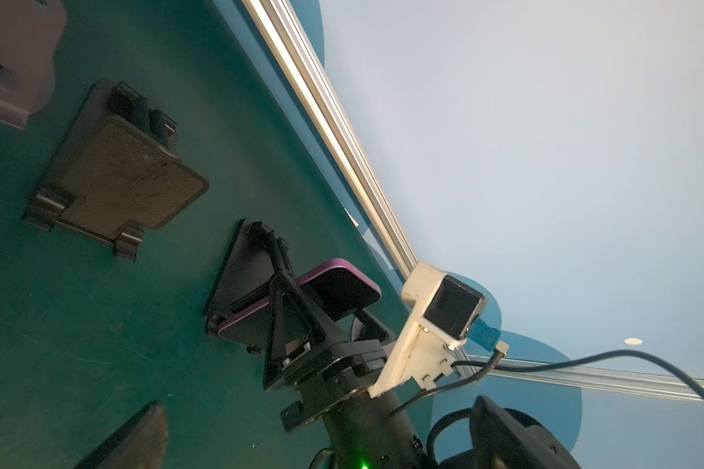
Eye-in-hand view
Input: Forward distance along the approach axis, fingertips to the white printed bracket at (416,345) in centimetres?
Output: 8.3 centimeters
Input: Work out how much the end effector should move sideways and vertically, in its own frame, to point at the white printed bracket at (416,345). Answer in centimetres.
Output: 6.5 centimeters right, 5.7 centimeters down
